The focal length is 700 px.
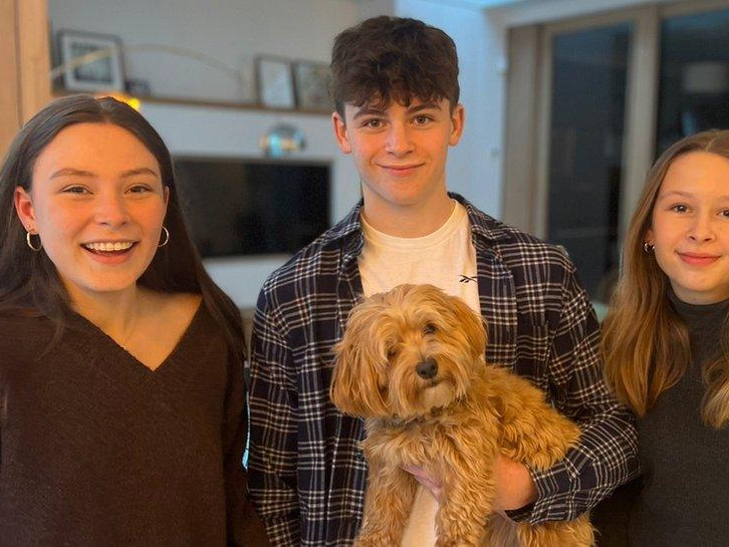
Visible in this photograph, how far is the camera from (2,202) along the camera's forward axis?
150cm

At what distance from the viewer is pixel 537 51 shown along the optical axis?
294 inches

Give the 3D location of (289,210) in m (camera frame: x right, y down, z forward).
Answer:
(-0.78, -0.65, 7.38)

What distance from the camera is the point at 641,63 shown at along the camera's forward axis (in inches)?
257

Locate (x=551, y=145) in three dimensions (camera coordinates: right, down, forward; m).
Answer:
(2.05, -1.40, 7.60)

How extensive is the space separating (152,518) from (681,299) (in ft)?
4.23

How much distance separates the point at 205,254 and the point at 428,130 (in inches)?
226

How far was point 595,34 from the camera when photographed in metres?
7.00

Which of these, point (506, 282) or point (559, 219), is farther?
point (559, 219)

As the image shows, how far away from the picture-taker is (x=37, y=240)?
4.98 ft

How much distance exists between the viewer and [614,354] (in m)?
1.70

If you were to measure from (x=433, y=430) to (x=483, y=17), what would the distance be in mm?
6792

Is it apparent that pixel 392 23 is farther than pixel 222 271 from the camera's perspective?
No

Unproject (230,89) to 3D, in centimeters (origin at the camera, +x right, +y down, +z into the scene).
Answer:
(-130, -179, 692)

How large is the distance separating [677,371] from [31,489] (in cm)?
138

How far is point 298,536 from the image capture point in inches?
64.2

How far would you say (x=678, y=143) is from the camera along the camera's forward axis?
1640 mm

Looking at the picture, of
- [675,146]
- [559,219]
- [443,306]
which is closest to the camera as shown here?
[443,306]

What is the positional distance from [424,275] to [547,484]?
20.5 inches

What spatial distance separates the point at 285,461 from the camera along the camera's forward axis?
63.3 inches

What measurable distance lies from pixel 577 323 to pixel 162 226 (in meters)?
0.97

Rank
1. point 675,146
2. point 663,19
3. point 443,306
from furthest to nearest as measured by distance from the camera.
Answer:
point 663,19 > point 675,146 > point 443,306

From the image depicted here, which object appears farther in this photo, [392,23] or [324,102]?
[324,102]
